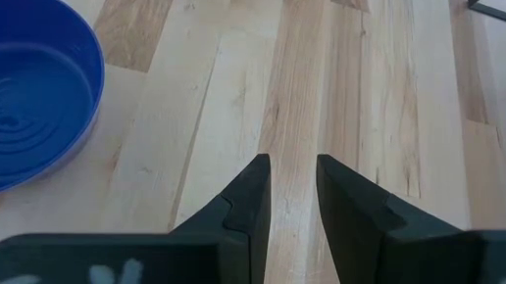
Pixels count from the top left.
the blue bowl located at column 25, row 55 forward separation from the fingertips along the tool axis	10.6 centimeters
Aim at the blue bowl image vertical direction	up
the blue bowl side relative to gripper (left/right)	left
